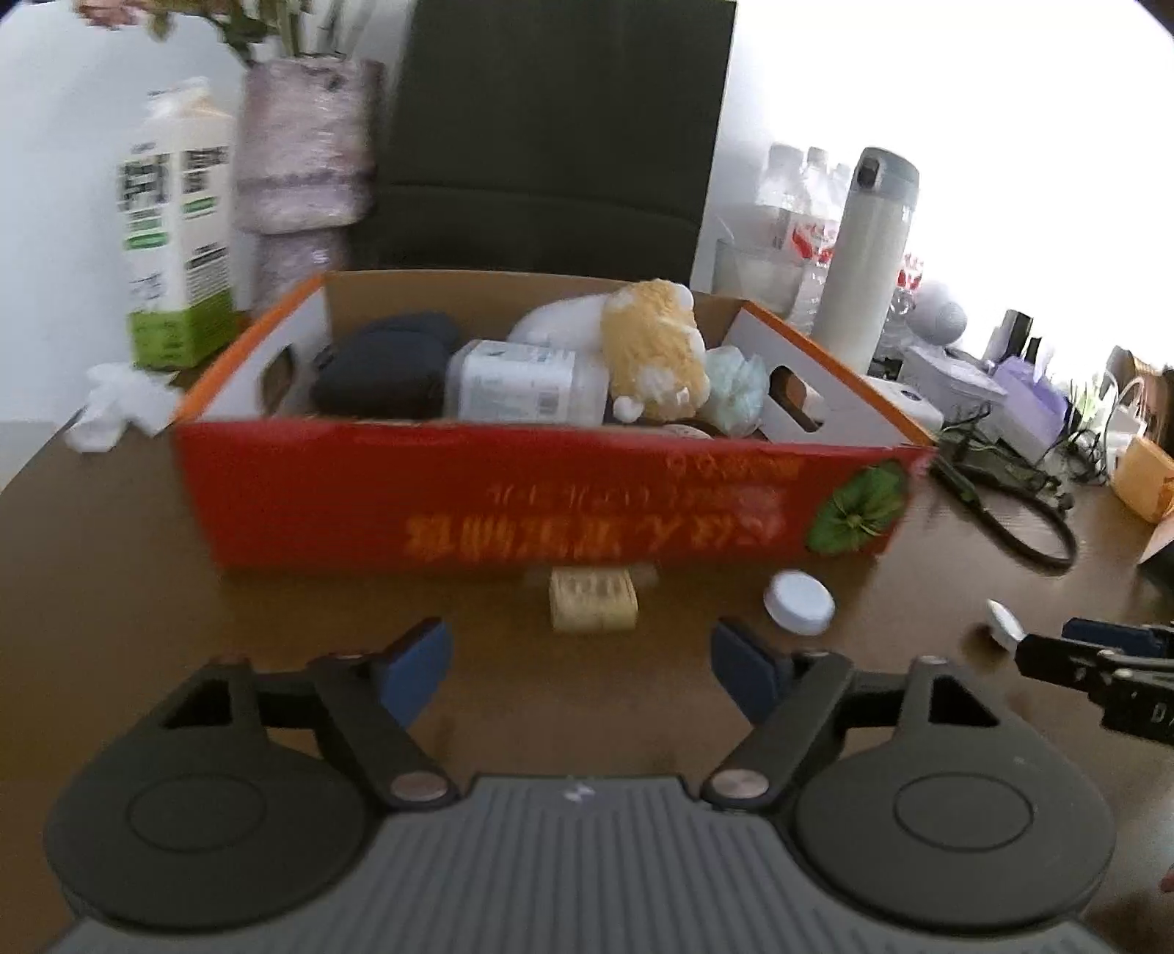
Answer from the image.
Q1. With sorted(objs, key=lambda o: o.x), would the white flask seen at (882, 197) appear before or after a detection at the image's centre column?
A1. after

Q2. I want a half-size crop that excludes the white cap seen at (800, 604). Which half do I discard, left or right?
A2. right

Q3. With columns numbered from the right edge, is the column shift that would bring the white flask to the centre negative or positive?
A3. positive

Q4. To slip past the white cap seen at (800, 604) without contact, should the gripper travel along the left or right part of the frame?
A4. left

